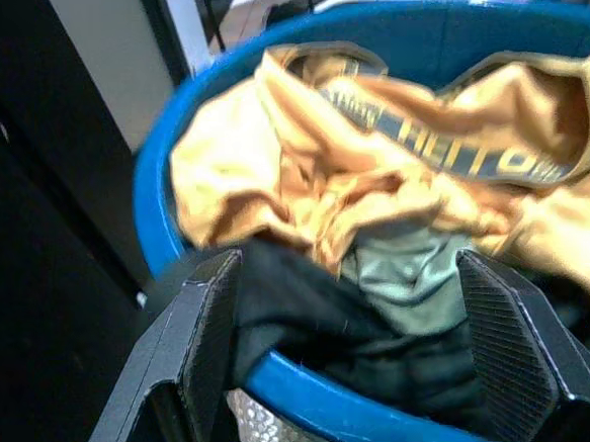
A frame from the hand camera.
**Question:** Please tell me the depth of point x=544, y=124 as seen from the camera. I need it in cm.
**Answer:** 21.6 cm

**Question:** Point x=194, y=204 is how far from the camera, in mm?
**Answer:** 185 mm

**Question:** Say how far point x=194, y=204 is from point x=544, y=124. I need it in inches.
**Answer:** 7.3 in

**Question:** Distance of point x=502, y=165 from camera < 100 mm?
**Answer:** No

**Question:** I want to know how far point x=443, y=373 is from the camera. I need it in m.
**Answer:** 0.177 m

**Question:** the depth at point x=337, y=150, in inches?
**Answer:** 9.3 in

